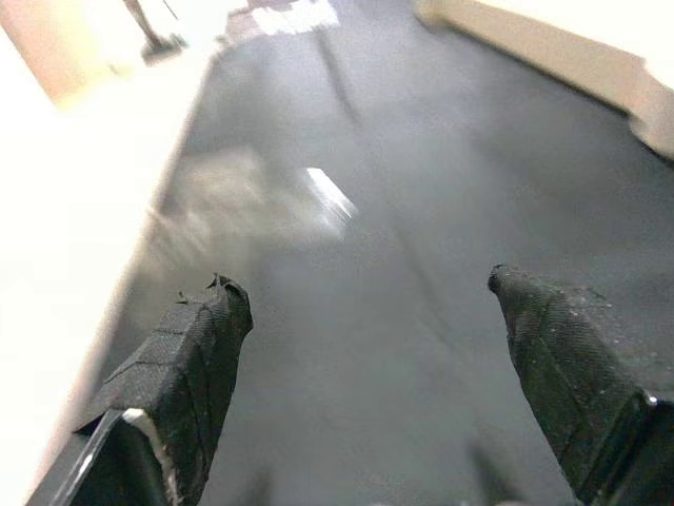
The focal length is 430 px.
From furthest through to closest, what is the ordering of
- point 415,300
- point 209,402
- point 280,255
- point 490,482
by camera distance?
point 280,255, point 415,300, point 490,482, point 209,402

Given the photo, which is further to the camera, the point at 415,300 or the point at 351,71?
the point at 351,71

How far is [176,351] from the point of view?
68 mm

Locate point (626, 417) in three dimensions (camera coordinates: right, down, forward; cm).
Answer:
(4.0, 2.3, 6.1)

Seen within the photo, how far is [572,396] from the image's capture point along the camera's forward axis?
0.238 ft

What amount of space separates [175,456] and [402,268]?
0.140 meters

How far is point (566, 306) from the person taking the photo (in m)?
0.075

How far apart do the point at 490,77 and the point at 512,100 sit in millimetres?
42

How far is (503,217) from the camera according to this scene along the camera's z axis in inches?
8.04

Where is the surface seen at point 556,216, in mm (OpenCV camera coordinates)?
(100, -18, 199)

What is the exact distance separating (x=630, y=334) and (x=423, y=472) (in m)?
0.084

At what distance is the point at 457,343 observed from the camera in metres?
0.159

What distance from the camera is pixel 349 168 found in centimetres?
25.8

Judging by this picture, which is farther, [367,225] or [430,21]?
[430,21]

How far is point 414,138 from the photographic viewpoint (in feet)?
0.891

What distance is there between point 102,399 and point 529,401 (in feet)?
0.254

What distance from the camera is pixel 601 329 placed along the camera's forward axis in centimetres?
6.9

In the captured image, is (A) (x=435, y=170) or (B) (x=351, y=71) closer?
(A) (x=435, y=170)

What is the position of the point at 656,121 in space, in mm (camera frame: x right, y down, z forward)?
(165, -70, 223)

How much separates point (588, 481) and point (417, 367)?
0.285 feet

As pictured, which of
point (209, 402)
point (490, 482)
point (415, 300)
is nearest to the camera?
point (209, 402)

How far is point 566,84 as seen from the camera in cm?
29.2

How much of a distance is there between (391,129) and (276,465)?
219 millimetres
